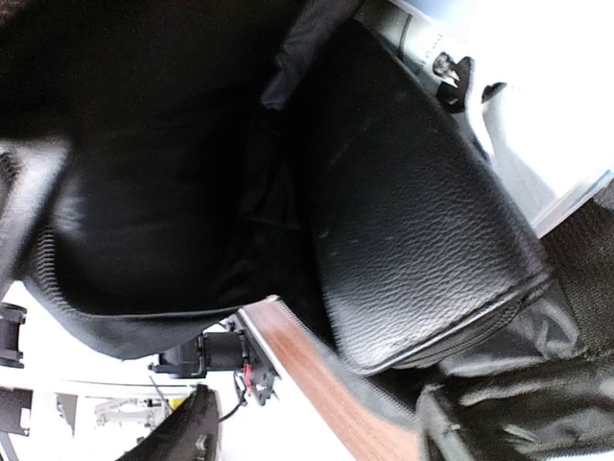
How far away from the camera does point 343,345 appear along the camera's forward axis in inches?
5.90

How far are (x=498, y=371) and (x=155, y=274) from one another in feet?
0.542

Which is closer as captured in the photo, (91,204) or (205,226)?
(91,204)

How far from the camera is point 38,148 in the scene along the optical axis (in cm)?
6.5

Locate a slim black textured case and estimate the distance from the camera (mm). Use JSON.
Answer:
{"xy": [422, 231], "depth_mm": 122}

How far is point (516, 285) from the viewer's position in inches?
3.46

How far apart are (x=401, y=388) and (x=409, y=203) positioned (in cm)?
8.4

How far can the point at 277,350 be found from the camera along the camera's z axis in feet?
1.288

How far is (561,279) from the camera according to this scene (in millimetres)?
114

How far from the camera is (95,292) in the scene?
10.5 centimetres

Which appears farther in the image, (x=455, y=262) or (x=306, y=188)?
(x=306, y=188)

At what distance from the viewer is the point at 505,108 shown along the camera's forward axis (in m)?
0.117

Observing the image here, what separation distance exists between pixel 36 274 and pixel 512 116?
19.3 centimetres

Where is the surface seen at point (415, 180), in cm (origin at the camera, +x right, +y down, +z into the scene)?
(4.3, -2.0, 12.8)

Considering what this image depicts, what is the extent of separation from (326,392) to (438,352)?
0.690 feet

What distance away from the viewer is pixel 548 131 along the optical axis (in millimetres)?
100

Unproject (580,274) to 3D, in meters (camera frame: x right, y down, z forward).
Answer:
(0.117, 0.020, 0.107)

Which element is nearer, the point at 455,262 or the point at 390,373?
the point at 455,262
